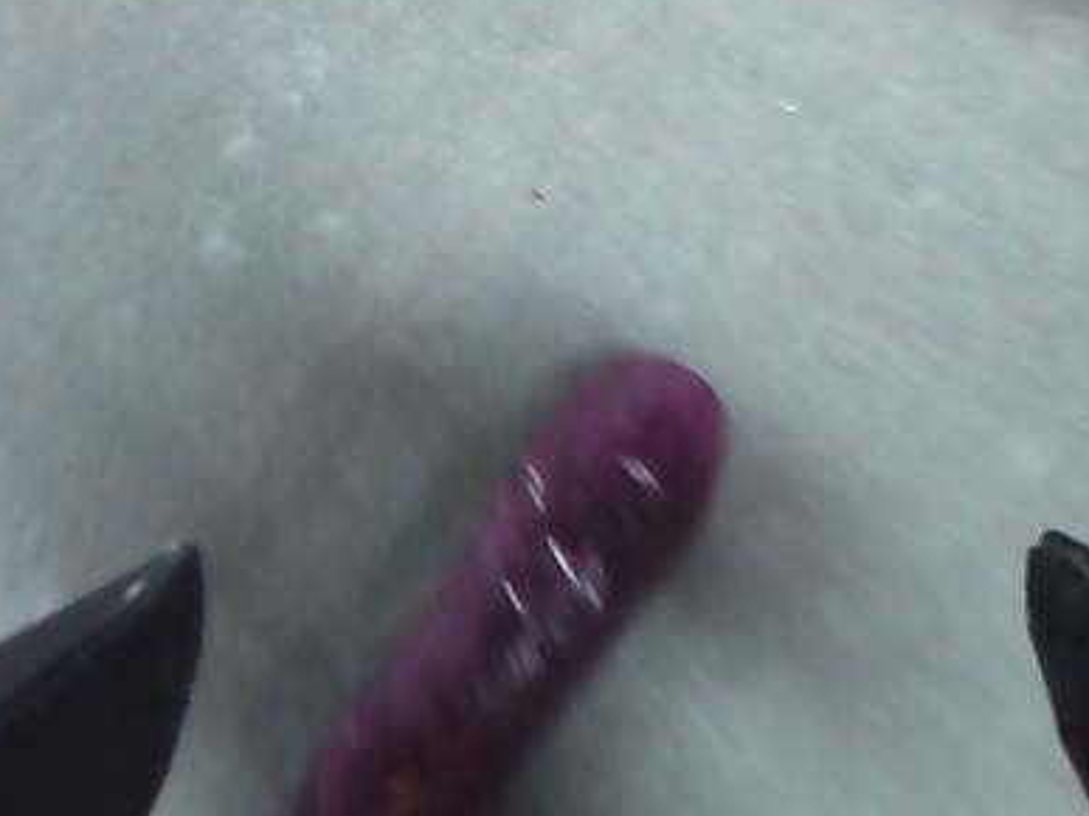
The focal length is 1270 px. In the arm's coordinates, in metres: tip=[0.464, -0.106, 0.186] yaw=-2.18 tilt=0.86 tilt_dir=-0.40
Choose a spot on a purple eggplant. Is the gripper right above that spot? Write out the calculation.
Purple eggplant: at (595, 510)
Where the gripper would land: (801, 792)
Offset right in the picture ≈ -0.036 m
Offset up in the picture ≈ 0.054 m
Picture right, in the arm's axes = (cos(yaw), sin(yaw)) = (cos(-2.18), sin(-2.18)) = (-0.572, -0.820)
Picture up, in the arm's axes = (-sin(yaw), cos(yaw)) = (0.820, -0.572)
Move = offset right * picture right + offset up * picture up = -0.036 * (-0.572, -0.820) + 0.054 * (0.820, -0.572) = (0.065, -0.001) m
New position = tip + move = (0.464, -0.106) + (0.065, -0.001) = (0.529, -0.107) m
Length of the move = sqrt(0.065^2 + (-0.001)^2) = 0.065 m
Lined up (within 0.02 m)? 0.065 >= 0.02, so no
